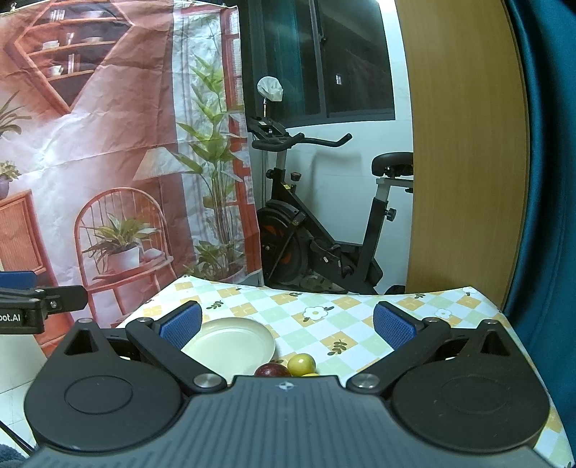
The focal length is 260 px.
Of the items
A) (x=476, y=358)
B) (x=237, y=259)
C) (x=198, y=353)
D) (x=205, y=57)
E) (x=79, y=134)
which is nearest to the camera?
(x=476, y=358)

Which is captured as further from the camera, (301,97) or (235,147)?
(301,97)

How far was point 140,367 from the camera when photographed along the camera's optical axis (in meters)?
0.056

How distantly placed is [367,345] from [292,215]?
3.091ft

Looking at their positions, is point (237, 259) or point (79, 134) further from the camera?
point (237, 259)

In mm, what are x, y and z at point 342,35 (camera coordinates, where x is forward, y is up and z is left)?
(1236, 1190, -336)

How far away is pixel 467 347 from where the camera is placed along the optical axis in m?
0.062

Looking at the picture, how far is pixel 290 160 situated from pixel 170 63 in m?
0.947

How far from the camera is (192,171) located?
1090mm

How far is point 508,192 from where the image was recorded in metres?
0.455

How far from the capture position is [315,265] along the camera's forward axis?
1.402 m

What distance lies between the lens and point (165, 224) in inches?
40.91

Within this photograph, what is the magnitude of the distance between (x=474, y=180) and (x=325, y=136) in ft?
3.356

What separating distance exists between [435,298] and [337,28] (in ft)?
5.100

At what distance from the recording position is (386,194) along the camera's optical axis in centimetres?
101.1

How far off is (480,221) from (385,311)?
0.594 meters

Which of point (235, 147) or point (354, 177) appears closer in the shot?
point (235, 147)

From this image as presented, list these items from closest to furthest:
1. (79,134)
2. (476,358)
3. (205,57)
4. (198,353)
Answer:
(476,358) → (198,353) → (79,134) → (205,57)

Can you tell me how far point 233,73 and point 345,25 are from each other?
762mm

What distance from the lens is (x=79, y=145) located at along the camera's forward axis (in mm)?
704

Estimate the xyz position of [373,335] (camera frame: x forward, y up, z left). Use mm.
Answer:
(488, -194, -174)

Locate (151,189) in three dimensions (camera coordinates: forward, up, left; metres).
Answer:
(0.964, 0.189, 0.536)

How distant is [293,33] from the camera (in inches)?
58.07
